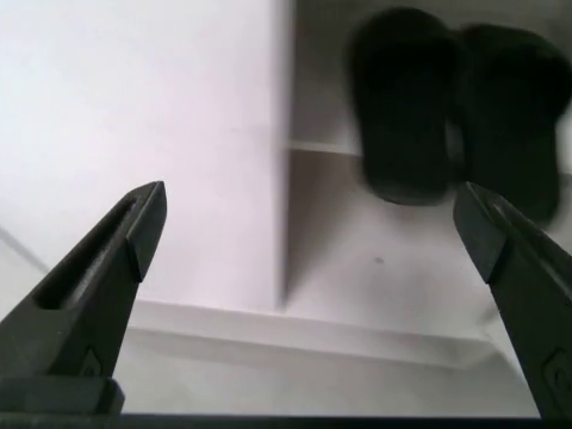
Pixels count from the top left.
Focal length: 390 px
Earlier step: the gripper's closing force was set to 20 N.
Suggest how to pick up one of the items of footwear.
Pinch it gently by one edge
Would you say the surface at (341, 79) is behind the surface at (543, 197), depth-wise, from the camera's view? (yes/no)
Yes
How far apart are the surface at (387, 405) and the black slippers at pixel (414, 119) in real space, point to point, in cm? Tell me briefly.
Looks like 41.1 centimeters.
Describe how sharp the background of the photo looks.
The background is blurry and out of focus.
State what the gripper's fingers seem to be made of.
Dark, hard plastic
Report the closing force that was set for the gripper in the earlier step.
The closing force was set to 20 N.
